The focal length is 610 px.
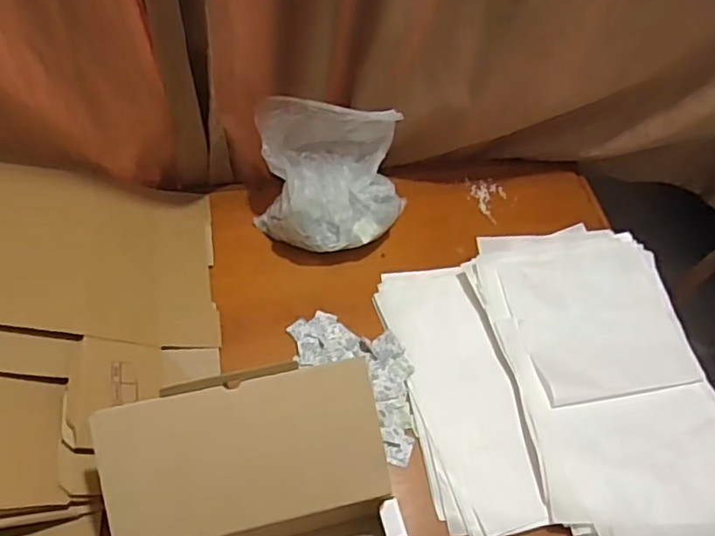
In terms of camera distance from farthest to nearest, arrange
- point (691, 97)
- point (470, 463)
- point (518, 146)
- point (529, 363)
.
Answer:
point (518, 146) > point (691, 97) > point (529, 363) > point (470, 463)

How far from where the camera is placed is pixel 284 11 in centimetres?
73.4

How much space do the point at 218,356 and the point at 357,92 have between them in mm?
405

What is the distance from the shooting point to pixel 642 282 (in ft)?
2.976

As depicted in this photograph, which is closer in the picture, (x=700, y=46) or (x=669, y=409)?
(x=669, y=409)

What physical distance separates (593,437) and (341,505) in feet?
1.096

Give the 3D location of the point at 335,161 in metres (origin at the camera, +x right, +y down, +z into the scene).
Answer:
(-0.035, -0.148, 0.871)

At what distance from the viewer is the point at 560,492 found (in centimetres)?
70.8

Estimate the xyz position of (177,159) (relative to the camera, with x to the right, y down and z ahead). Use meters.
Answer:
(-0.258, -0.153, 0.858)

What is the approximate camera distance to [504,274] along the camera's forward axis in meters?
0.868

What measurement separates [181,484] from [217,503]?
42 mm

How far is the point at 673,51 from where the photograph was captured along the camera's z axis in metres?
0.875

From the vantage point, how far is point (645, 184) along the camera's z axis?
49.11 inches

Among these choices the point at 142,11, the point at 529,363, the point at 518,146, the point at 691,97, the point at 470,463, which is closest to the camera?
the point at 142,11

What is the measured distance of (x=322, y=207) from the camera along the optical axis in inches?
33.35

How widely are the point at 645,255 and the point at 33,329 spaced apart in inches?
32.97

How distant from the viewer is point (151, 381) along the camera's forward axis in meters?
0.712

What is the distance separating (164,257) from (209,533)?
401mm

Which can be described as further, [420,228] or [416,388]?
[420,228]

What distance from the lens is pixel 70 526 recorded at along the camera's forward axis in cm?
61.6

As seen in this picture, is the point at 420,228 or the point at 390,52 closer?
the point at 390,52

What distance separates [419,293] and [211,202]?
0.341 m

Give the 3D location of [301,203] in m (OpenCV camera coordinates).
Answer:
(-0.077, -0.083, 0.811)
